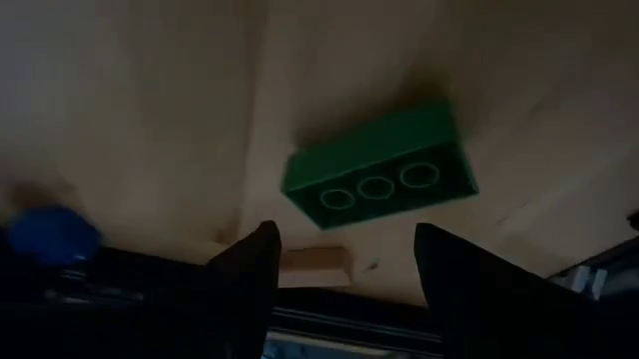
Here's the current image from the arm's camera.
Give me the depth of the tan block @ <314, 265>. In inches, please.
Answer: 7.9 inches
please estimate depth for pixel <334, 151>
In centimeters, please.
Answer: 12.1 centimeters
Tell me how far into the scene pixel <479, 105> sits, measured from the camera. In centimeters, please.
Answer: 11.2 centimeters
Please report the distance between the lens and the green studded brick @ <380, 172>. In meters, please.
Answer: 0.114 meters
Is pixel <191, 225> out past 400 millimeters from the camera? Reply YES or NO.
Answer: NO
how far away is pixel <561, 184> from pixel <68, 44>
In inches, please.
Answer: 7.8 inches
